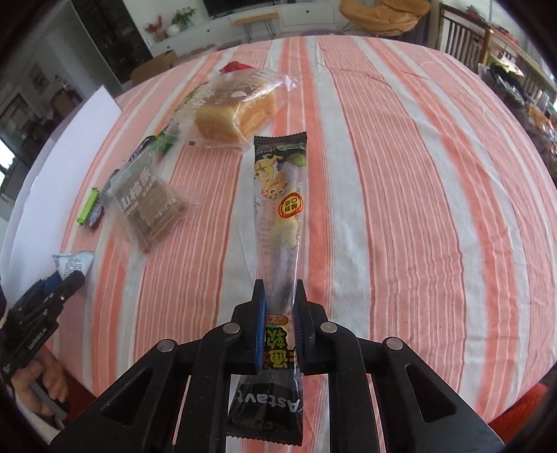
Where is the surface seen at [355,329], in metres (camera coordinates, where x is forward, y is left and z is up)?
(0.116, -0.049, -0.061)

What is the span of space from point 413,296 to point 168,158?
0.269 m

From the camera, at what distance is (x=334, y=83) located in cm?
22.1

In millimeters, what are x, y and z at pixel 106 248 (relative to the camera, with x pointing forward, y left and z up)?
(184, 188, -20)

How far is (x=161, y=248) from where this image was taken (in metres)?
0.168

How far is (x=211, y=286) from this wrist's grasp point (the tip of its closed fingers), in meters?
0.050

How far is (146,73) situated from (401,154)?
3.059m

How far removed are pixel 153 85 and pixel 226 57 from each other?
0.203 m

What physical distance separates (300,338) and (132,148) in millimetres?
330

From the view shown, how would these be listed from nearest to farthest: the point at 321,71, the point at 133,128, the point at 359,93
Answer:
the point at 359,93, the point at 321,71, the point at 133,128

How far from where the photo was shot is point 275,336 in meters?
0.092

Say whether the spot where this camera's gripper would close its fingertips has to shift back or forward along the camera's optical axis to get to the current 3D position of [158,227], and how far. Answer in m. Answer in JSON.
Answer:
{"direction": "forward", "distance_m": 0.047}

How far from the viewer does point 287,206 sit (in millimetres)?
101

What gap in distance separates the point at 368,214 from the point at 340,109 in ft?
0.425

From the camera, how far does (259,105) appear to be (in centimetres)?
18.7

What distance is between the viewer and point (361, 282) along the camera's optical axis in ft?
0.417

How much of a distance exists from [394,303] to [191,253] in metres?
0.151

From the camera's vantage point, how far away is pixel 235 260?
0.150 metres

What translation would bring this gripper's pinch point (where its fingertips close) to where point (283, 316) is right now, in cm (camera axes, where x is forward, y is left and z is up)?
(-3.2, -0.3, -0.5)

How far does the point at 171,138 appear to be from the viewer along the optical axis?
23.0 cm

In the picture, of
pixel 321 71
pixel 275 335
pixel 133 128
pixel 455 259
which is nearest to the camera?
pixel 275 335

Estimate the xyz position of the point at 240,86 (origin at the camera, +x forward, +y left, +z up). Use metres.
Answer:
(0.167, 0.033, 0.135)

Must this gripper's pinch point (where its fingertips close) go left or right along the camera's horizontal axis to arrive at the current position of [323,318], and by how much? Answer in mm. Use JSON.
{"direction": "right", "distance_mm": 20}

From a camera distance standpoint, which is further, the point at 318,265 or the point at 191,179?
the point at 191,179

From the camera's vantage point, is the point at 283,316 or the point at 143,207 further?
the point at 143,207

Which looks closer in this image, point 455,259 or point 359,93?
point 455,259

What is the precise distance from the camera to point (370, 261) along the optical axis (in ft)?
0.429
